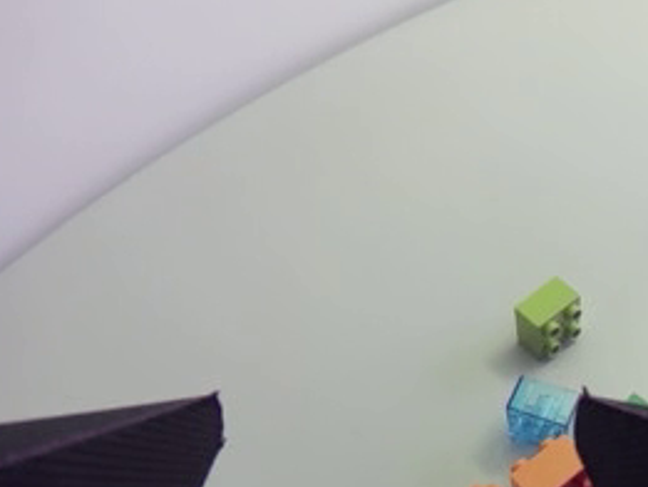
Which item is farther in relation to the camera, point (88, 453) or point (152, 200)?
point (152, 200)

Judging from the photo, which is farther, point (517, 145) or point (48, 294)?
point (48, 294)

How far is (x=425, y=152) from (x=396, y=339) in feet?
0.612

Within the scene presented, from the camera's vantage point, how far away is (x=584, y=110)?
431 millimetres

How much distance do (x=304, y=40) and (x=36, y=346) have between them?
44.7 cm

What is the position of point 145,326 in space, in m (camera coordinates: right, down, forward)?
(-0.137, 0.062, 0.412)

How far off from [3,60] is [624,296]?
1.878 feet

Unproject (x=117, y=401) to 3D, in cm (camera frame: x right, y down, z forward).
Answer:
(-14.5, 10.7, 36.4)

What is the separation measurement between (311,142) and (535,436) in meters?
0.350

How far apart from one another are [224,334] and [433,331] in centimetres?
14.3

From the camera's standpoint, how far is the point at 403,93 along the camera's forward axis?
1.761ft

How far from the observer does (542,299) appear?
0.276m

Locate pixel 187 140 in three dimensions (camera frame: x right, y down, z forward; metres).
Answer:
(-0.159, -0.118, 0.632)

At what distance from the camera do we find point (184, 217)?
1.637 ft

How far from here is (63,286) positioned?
490 millimetres

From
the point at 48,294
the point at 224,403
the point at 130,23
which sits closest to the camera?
the point at 224,403

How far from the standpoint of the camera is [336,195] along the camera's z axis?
0.450 m

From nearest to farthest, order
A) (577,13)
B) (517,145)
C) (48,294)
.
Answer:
1. (517,145)
2. (48,294)
3. (577,13)

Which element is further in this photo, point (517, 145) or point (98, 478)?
point (517, 145)

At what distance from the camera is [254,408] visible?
32.5cm

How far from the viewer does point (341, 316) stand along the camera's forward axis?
1.167ft

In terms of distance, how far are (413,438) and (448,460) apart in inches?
0.92

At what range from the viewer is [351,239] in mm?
405
